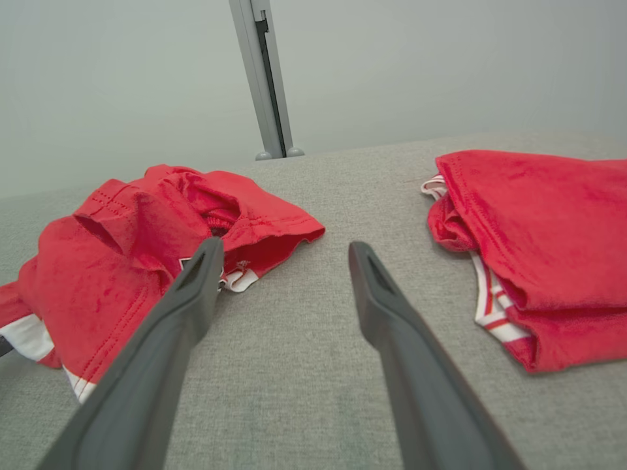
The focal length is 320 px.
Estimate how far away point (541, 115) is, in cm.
59.6
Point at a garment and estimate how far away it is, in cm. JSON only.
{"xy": [68, 312], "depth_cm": 18.6}
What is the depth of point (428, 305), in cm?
19.5
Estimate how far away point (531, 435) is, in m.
0.139
